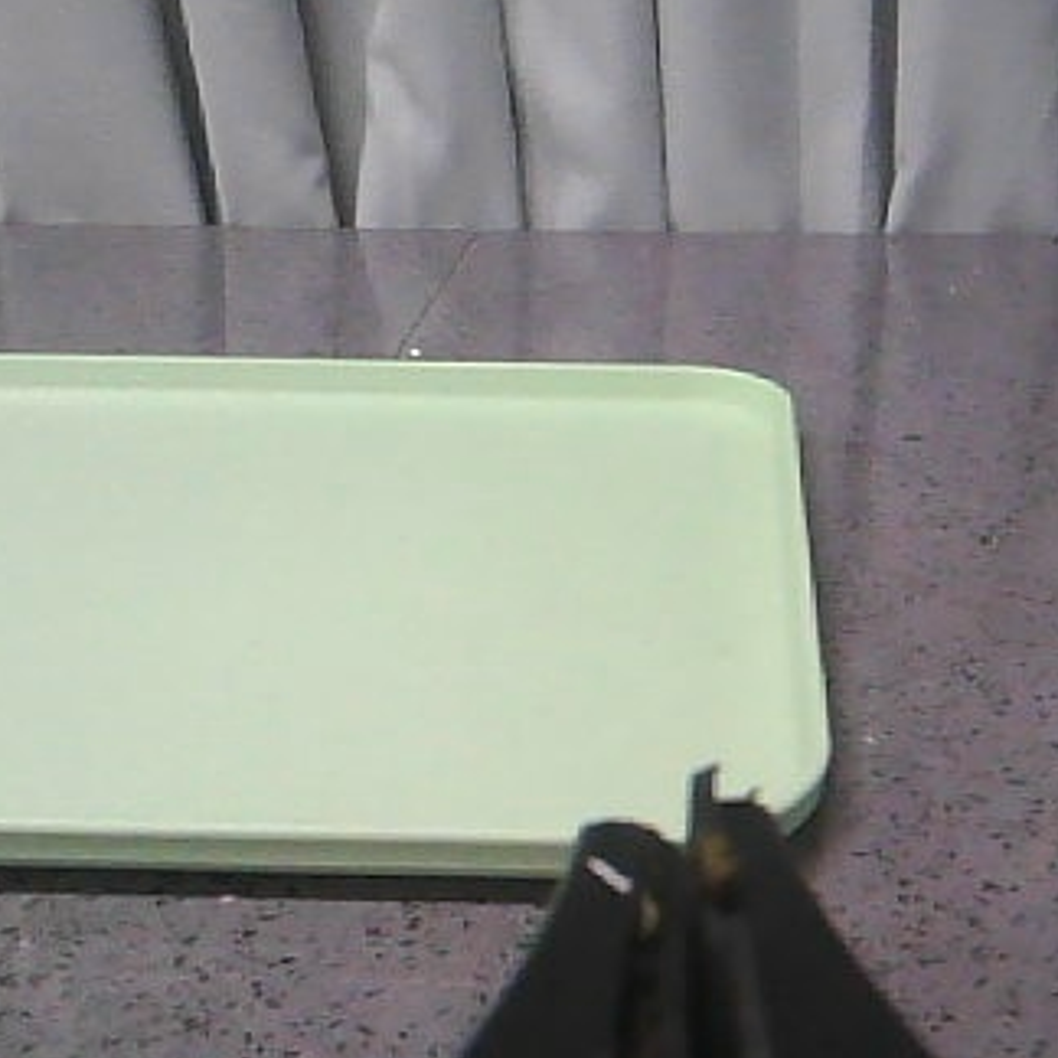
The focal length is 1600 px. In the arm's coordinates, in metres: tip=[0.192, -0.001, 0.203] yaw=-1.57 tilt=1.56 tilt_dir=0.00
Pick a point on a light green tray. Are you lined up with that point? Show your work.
Light green tray: pixel (200, 602)
Where the gripper would land if lowered straight down: below the image
Gap right in the image: about -0.114 m
Gap up in the image: about 0.245 m
Image right, in the arm's axes = (cos(yaw), sin(yaw)) = (cos(-1.57), sin(-1.57)) = (0.001, -1.000)
Image up, in the arm's axes = (-sin(yaw), cos(yaw)) = (1.000, 0.001)
Move = gap right * image right + gap up * image up = -0.114 * (0.001, -1.000) + 0.245 * (1.000, 0.001) = (0.245, 0.114) m
Target = tip + move = (0.192, -0.001) + (0.245, 0.114) = (0.437, 0.113) m
Length of the move = sqrt(0.245^2 + 0.114^2) = 0.270 m
Lined up (within 0.02 m)? 0.270 >= 0.02, so no
